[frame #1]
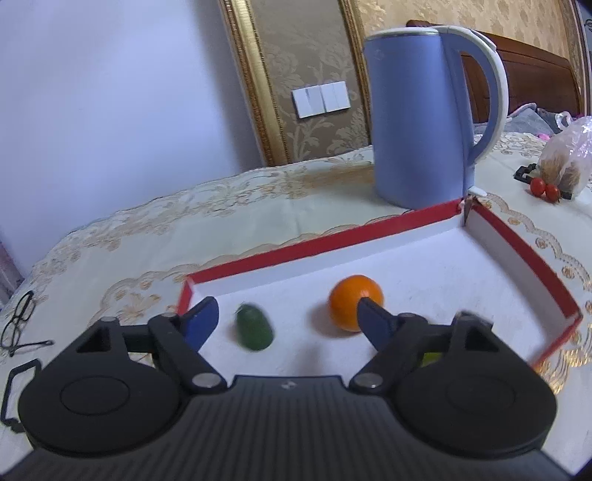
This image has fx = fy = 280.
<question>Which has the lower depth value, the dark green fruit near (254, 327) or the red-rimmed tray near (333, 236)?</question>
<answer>The dark green fruit</answer>
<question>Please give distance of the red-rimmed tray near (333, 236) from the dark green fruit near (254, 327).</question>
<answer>11.6 cm</answer>
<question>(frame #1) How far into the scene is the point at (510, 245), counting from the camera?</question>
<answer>19.9 cm</answer>
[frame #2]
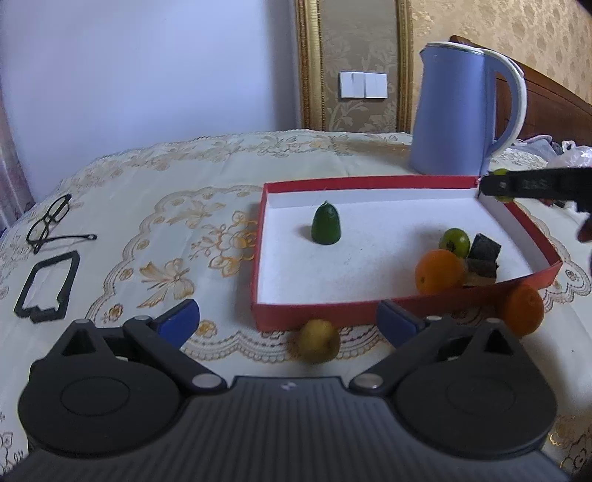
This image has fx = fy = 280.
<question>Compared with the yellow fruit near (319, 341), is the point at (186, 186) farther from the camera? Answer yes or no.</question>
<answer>Yes</answer>
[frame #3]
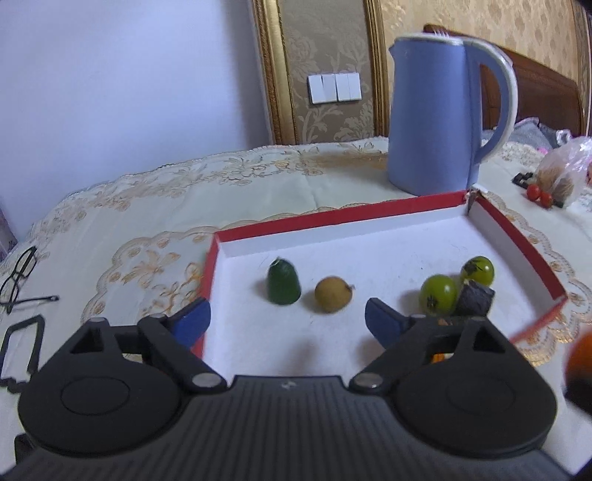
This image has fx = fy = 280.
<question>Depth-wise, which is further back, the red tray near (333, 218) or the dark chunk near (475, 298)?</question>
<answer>The red tray</answer>
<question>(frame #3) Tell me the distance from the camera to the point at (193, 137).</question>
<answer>83.5 cm</answer>
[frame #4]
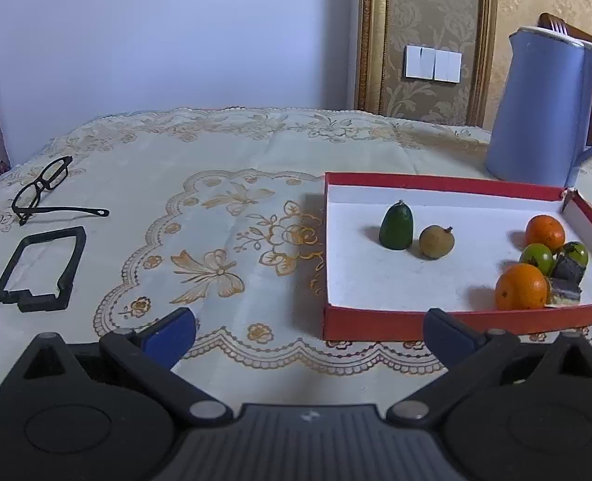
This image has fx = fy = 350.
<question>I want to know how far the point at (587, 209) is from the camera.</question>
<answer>30.0 cm</answer>
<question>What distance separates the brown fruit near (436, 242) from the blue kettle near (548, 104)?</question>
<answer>27.5 cm</answer>
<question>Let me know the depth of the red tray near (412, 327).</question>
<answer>20.6 cm</answer>
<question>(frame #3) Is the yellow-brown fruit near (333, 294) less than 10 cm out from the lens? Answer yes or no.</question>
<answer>No</answer>
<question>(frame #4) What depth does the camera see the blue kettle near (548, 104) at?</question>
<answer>33.1 cm</answer>
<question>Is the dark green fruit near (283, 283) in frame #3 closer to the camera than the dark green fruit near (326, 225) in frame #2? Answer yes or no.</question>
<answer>Yes</answer>
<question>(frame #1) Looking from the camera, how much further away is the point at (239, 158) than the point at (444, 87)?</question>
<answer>63.4 cm</answer>
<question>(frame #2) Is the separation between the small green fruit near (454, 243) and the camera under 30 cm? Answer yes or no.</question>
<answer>Yes</answer>
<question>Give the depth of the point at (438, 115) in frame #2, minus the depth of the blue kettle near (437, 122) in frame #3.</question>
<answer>5.6 cm</answer>
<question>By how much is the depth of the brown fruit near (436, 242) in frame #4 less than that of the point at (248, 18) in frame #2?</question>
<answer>42.4 cm</answer>
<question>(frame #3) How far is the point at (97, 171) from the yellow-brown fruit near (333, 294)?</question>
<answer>95.1 cm</answer>
